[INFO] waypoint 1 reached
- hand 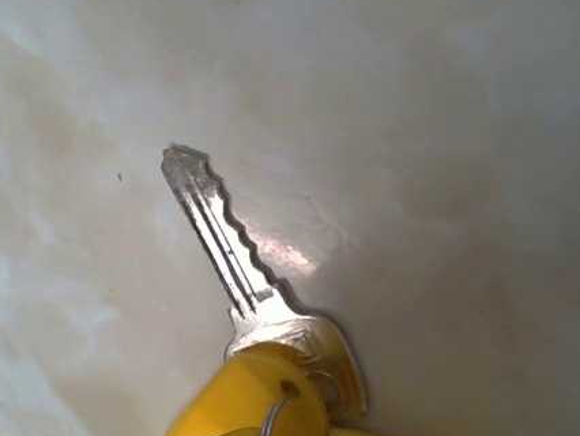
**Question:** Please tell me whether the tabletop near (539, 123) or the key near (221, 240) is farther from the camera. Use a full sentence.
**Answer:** Between the tabletop near (539, 123) and the key near (221, 240), the object deeper in the scene is the key.

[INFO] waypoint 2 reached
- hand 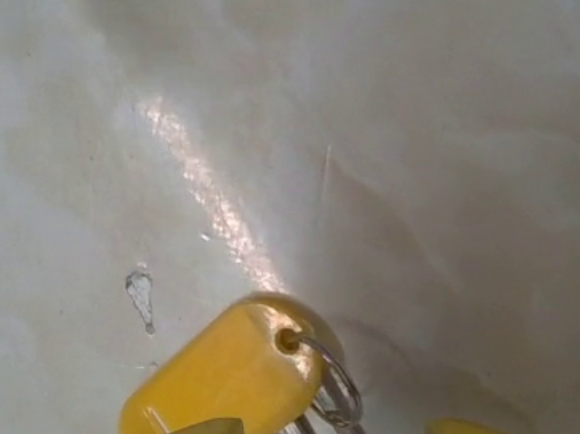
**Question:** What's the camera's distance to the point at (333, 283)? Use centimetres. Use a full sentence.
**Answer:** Looking through the camera, the point at (333, 283) is about 10.5cm away.

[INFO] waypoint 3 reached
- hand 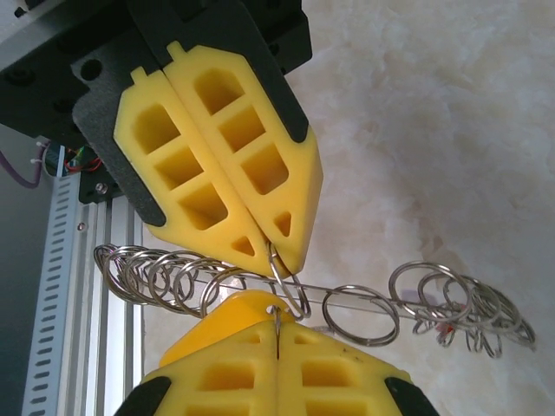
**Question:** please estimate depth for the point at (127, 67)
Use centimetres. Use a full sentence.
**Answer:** The estimated depth of the point at (127, 67) from the camera is 8.7cm.

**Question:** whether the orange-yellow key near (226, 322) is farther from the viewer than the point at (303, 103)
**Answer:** no

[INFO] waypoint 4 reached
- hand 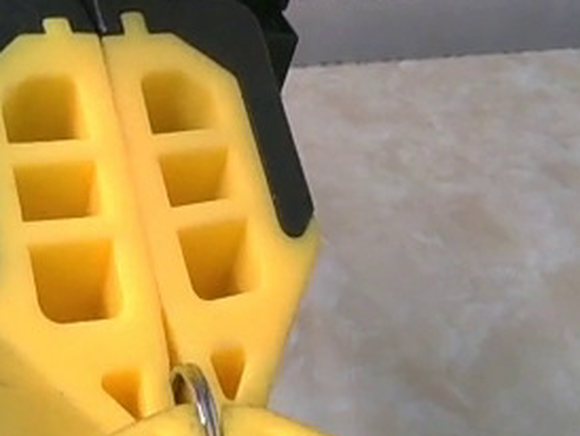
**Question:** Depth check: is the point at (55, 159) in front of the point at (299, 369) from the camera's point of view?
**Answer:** yes

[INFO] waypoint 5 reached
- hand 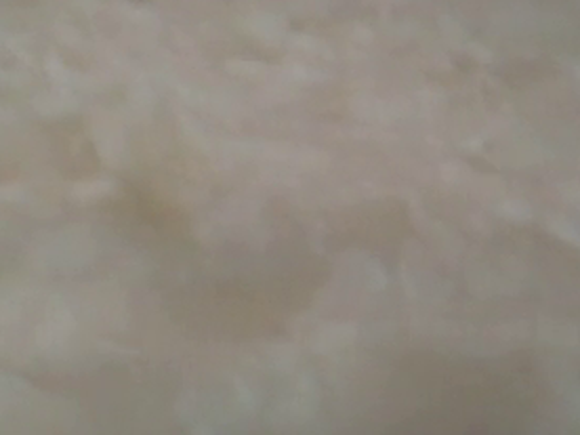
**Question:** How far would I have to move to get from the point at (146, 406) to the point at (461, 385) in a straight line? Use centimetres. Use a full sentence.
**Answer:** The real-world distance between the point at (146, 406) and the point at (461, 385) is approximately 9.7cm.

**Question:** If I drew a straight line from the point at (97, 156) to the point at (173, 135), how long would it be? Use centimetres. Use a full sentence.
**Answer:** A straight line from the point at (97, 156) to the point at (173, 135) would be 3.1cm long.

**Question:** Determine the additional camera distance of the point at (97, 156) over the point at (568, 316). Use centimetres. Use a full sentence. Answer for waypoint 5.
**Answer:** The offset in depth of the point at (97, 156) relative to the point at (568, 316) is 4.5cm.

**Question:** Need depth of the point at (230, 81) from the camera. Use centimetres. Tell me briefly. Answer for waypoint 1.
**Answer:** Measured from the camera, the point at (230, 81) is 8.2cm away.

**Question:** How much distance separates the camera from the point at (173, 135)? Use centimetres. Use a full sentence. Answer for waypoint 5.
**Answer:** Seen from the camera, the point at (173, 135) lies at a depth of 33.3cm.

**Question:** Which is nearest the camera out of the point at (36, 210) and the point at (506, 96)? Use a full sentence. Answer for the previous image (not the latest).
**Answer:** Comparing the point at (36, 210) and the point at (506, 96), the smaller distance from the camera belongs to the point at (36, 210).

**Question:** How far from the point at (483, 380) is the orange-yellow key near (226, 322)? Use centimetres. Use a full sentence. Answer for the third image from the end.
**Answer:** The distance from the orange-yellow key near (226, 322) to the point at (483, 380) is 23.5cm.

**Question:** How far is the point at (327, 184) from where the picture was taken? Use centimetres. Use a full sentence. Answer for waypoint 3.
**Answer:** Along the camera's viewing axis, the point at (327, 184) is 33.4cm out.

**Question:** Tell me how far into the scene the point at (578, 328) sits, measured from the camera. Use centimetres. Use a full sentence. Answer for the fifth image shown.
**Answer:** By my estimate, the point at (578, 328) is 27.5cm from the camera.

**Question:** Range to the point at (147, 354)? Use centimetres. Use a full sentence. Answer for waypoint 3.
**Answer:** The camera sees the point at (147, 354) at a depth of 31.3cm.

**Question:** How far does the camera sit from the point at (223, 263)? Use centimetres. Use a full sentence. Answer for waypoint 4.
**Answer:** The distance between the camera and the point at (223, 263) comes out to 11.5cm.

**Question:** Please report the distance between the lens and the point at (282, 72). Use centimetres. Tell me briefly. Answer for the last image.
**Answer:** The depth of the point at (282, 72) is 36.4cm.

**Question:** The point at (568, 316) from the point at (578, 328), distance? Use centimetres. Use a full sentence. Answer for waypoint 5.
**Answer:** The direct distance between the point at (568, 316) and the point at (578, 328) works out to 0.6cm.

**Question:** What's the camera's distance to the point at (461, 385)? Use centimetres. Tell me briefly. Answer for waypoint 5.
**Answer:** The camera is separated from the point at (461, 385) by 25.9cm.

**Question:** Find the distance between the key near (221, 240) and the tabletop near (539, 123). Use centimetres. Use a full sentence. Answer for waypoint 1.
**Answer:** The key near (221, 240) and the tabletop near (539, 123) sit about 5.1cm from each other.

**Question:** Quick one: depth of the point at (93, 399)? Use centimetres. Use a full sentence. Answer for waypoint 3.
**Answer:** The estimated depth of the point at (93, 399) from the camera is 31.0cm.

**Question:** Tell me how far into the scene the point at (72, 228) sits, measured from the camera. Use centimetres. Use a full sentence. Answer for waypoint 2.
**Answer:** Relative to the camera, the point at (72, 228) sits at a depth of 12.0cm.

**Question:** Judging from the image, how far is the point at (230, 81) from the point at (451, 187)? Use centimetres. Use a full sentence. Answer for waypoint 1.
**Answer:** Going straight from the point at (230, 81) to the point at (451, 187) covers 3.6cm.

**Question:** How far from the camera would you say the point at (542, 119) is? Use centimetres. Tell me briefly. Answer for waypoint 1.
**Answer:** Measured from the camera, the point at (542, 119) is 6.5cm away.

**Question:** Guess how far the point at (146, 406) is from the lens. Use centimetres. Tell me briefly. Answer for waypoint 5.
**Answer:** From the lens, the point at (146, 406) is about 25.1cm away.

